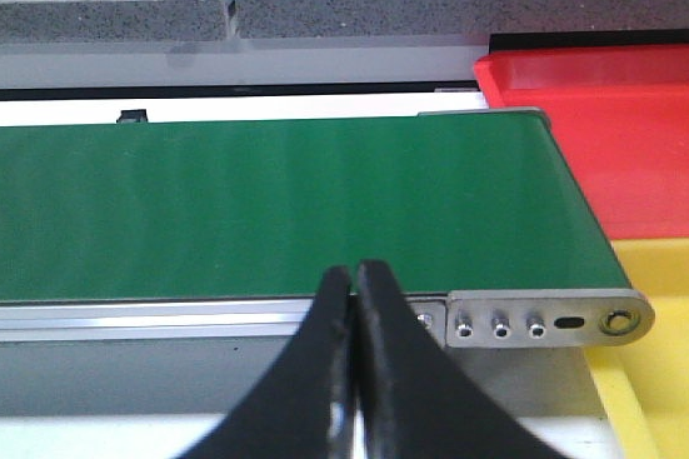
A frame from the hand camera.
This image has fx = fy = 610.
1. How far must the end effector travel sideways and vertically to aim directly at the yellow tray at (674, 389)? Measure in centimeters. Answer in JSON. Use signs: + is right and down.
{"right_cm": 14.5, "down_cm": 13.5}
2. I need to know whether the red tray at (652, 121) is less than 100 cm from the hand's fingertips. Answer in JSON.
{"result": true}
3. How far to go forward till I'm level with the yellow tray at (674, 389)? Measure in centimeters. Answer in JSON.
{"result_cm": 13.1}
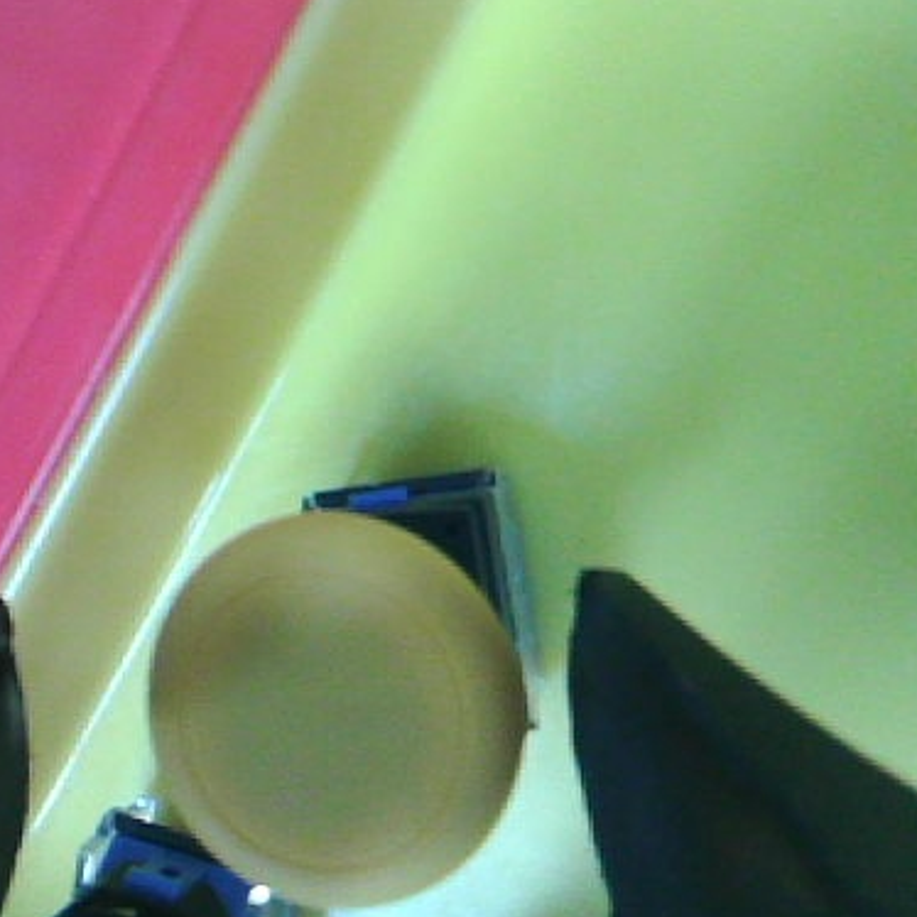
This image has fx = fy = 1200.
4. How far must the end effector travel sideways and vertically to aim directly at the yellow tray at (641, 192)? Measure in centimeters. Answer in JSON. Count right and down as positive.
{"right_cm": 5.1, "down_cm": -2.8}
5. How far to go forward till I'm level with the yellow tray at (641, 192)? Measure in centimeters. Answer in JSON.
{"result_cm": 8.4}
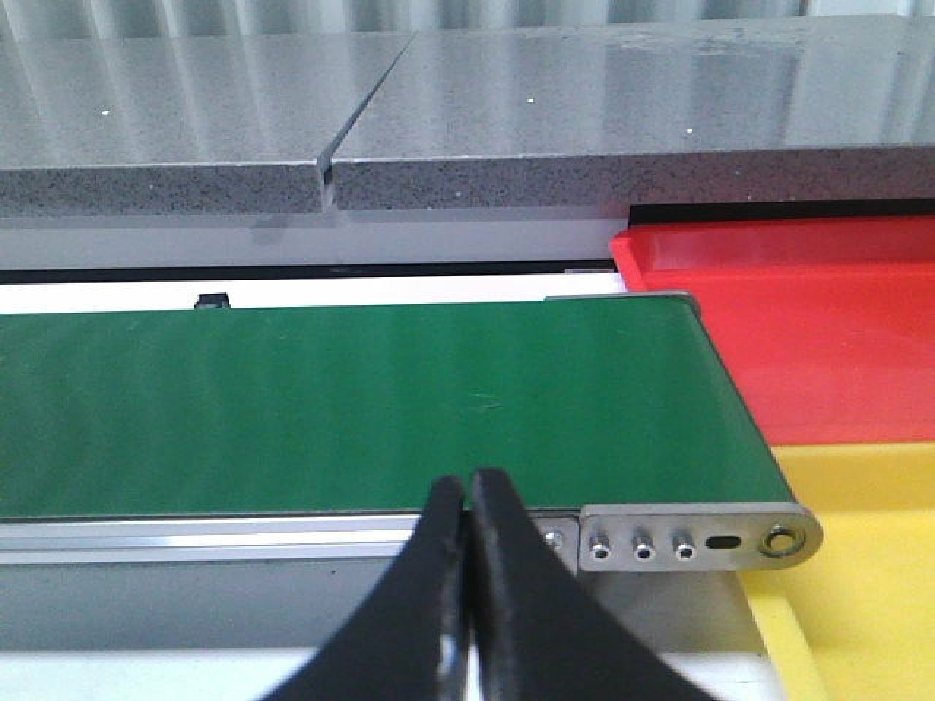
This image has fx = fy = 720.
6. How far must the end effector travel sideways and vertically to aim directly at the yellow tray at (845, 619)? Measure in centimeters. Answer in JSON. Positive means right and down.
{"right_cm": 14.6, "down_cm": 13.5}
7. How far to go forward till I'm level with the yellow tray at (845, 619)? Measure in centimeters. Answer in JSON.
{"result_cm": 13.1}
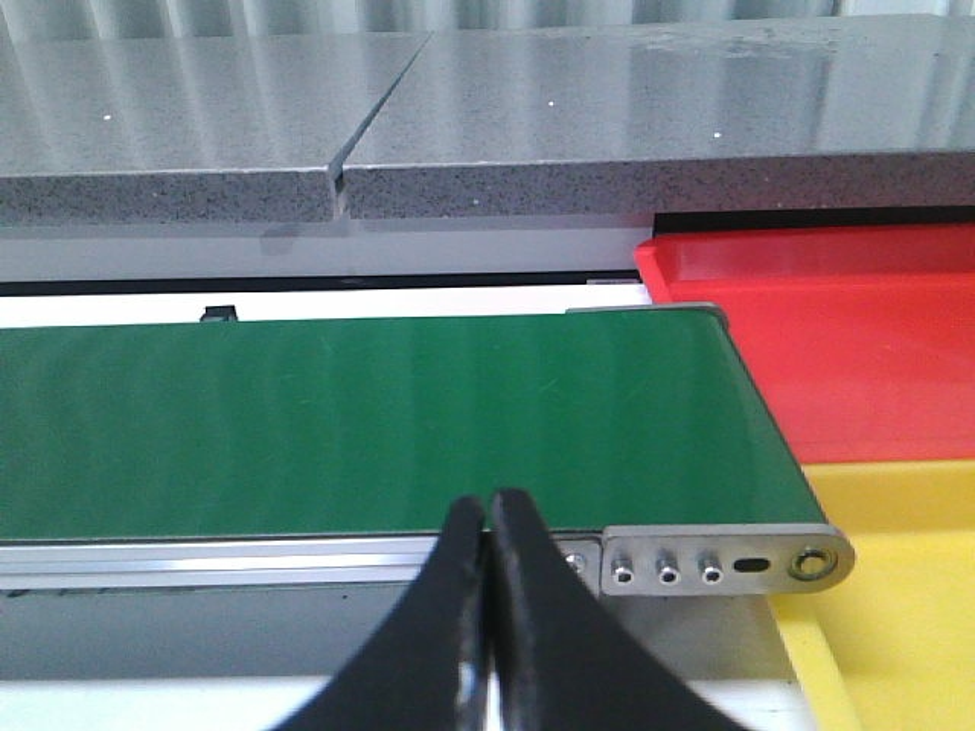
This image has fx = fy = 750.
8. How far must the end effector travel sideways and vertically to aim directly at the yellow tray at (881, 646)? Measure in centimeters. Answer in JSON. Positive means right and down.
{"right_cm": 14.6, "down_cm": 13.4}
9. How far to go forward till I'm level with the red tray at (850, 320)? Measure in centimeters. Answer in JSON.
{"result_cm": 37.4}
